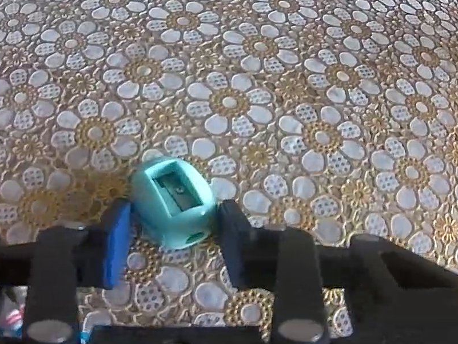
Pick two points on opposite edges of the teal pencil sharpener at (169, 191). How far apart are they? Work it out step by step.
Actual span ~ 3.4 cm
Edge pixels: (156, 159), (192, 245)
Span in pixels = sqrt((192 - 156)**2 + (245 - 159)**2) = 93 px
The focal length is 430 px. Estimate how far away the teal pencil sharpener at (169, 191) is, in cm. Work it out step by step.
Distance from the camera = focal length * actual span / span in pixels = 430 * 3.4 / 93 = 15.7 cm
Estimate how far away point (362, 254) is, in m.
0.081
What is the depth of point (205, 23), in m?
0.250
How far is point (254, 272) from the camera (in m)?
0.096
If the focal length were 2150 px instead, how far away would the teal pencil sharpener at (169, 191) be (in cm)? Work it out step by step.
Distance from the camera = focal length * actual span / span in pixels = 2150 * 3.4 / 93 = 78.6 cm
